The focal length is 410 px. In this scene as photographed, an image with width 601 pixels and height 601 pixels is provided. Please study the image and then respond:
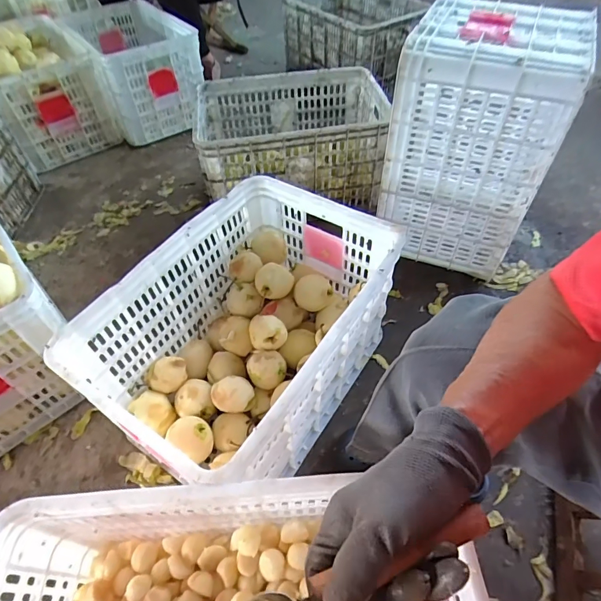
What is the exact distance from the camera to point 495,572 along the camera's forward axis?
65.9cm

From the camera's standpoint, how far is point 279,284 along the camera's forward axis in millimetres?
814

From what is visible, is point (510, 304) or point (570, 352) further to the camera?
point (510, 304)

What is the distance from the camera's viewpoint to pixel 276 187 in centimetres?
84.3

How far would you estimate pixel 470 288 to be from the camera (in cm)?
103.5

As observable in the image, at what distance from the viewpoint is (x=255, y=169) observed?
1.107 metres

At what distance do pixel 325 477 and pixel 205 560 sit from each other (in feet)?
0.765

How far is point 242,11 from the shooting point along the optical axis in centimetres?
220.6

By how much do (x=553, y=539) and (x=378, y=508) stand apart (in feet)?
2.101

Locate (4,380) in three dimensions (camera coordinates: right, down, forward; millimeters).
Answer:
(-518, 140, 713)

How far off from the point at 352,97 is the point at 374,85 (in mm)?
88

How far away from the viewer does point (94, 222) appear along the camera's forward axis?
1.247 m

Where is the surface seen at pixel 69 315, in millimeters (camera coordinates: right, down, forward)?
(-573, 37, 1013)

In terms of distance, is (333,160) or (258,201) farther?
(333,160)

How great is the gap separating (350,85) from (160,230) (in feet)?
2.411

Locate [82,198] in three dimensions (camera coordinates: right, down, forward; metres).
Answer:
(-0.723, -0.337, 1.352)

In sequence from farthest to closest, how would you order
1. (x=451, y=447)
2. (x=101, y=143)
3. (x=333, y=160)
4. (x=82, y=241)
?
(x=101, y=143), (x=82, y=241), (x=333, y=160), (x=451, y=447)

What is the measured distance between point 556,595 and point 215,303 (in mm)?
785

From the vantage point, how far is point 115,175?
4.617ft

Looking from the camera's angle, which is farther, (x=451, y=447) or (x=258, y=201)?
(x=258, y=201)

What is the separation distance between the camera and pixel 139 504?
0.484 meters

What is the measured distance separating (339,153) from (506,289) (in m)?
0.555

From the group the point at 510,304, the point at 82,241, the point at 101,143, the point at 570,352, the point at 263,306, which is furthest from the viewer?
the point at 101,143
